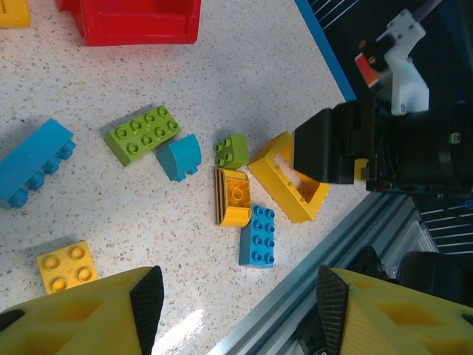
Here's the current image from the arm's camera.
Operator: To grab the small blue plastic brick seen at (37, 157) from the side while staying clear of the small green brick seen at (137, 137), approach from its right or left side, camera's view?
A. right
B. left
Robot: B
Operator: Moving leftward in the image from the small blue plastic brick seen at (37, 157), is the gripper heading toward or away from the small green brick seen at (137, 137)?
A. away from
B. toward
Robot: A
